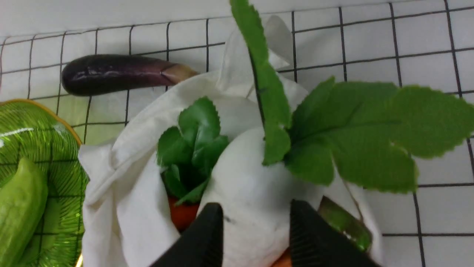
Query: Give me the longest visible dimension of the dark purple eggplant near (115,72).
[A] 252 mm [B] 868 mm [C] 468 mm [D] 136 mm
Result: D
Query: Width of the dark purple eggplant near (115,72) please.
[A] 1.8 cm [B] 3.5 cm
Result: B
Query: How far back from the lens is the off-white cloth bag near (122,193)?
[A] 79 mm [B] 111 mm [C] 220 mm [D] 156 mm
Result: C
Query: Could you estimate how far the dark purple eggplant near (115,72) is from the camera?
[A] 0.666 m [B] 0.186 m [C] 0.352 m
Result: C
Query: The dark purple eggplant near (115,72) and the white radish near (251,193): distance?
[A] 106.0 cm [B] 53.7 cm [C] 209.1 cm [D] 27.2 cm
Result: D
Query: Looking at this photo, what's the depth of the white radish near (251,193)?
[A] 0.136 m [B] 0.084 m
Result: A
